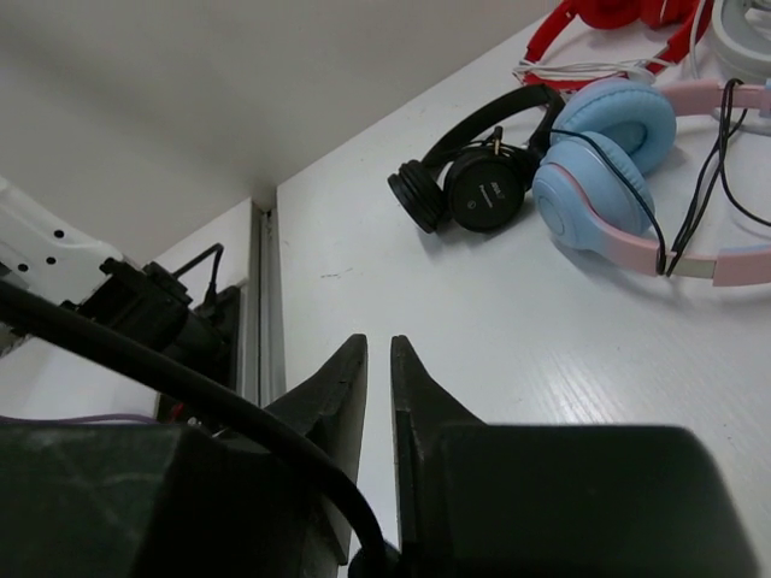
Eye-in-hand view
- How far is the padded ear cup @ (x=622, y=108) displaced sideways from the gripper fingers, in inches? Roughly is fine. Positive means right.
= 7
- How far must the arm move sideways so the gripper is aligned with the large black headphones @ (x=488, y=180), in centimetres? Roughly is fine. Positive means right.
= 8
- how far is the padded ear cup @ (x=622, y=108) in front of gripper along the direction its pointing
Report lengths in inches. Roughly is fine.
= 9
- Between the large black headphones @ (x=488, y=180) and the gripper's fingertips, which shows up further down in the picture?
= the gripper's fingertips
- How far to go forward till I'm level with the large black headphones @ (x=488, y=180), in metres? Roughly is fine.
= 0.24
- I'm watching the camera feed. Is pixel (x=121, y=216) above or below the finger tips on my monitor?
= above
